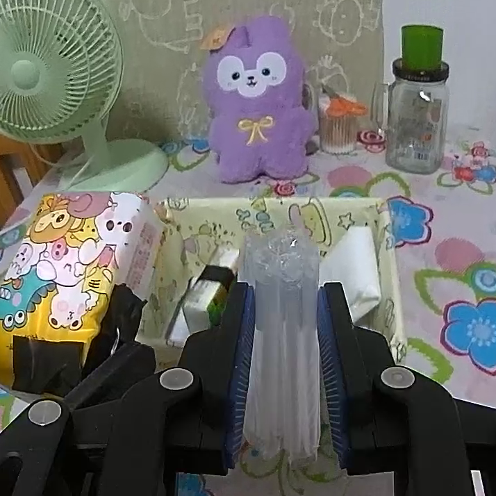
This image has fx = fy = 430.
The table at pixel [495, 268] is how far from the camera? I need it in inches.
15.1 inches

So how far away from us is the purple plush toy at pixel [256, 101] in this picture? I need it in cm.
52.2 centimetres

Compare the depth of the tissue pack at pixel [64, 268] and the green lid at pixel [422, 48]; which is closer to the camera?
the tissue pack

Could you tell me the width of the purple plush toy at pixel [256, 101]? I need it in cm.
12.5 centimetres

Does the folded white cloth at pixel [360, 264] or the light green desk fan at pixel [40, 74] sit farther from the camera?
the light green desk fan

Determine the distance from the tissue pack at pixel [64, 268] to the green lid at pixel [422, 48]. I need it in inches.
17.8 inches

